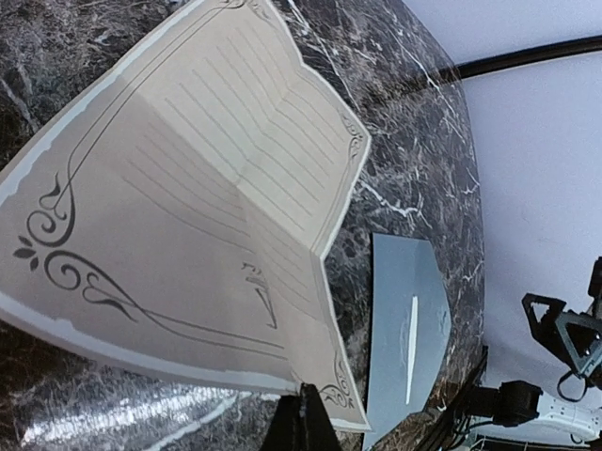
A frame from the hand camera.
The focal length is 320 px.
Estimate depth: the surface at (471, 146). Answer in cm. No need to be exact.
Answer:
I'd estimate 64 centimeters.
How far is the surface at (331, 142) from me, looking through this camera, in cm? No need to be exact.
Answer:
It's 25 centimeters away.
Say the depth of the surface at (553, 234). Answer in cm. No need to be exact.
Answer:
About 58 centimeters from the camera.
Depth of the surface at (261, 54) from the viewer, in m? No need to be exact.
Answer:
Close to 0.20 meters.
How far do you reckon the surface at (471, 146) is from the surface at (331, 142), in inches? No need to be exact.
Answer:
22 inches or so.
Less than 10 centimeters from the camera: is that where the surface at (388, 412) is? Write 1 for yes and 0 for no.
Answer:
0
